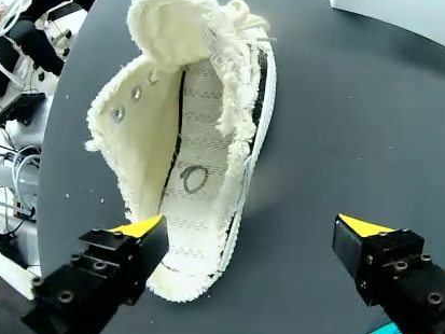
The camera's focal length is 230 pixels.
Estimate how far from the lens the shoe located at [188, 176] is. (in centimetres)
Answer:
19.4 cm
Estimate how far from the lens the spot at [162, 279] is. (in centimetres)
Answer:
15.4 cm
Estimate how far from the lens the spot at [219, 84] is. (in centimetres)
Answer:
21.1 cm
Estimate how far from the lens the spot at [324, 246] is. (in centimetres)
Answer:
18.4 cm
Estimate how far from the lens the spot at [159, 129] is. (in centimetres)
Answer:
17.1 cm
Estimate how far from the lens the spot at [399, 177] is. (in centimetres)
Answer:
18.7 cm
